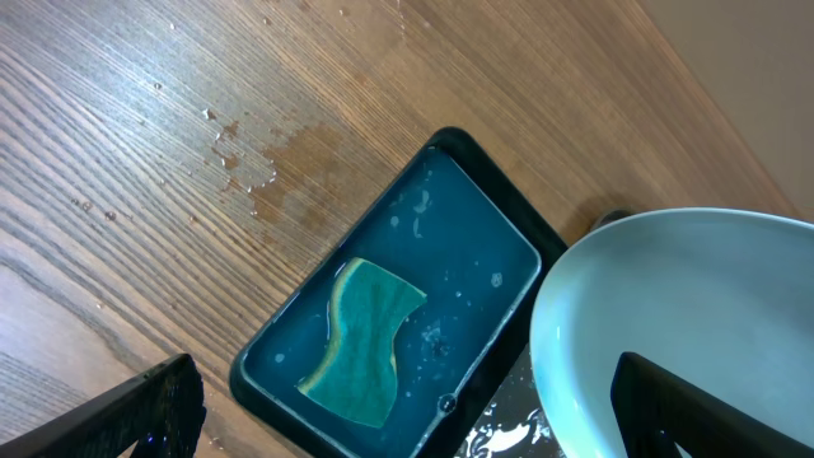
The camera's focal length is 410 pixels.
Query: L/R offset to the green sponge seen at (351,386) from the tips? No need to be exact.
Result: Maybe 5 centimetres left.
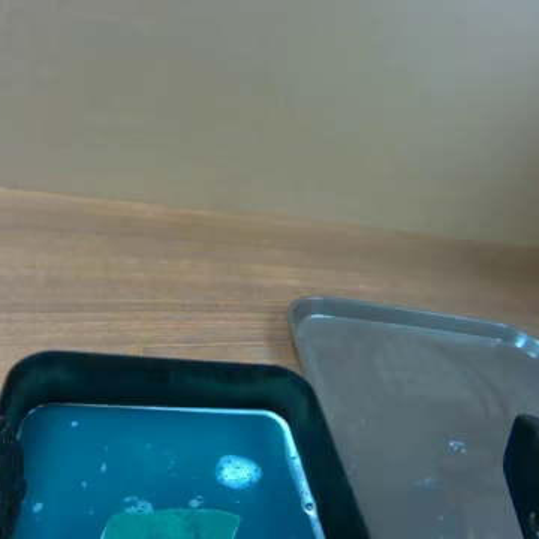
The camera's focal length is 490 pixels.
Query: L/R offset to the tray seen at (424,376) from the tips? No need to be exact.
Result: Maybe 14 centimetres right.
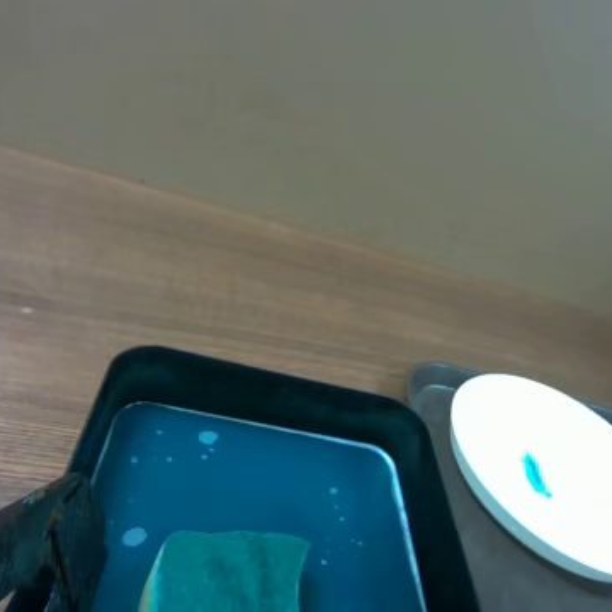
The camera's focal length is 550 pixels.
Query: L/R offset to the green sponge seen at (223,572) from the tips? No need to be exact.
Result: Maybe 6 centimetres left.
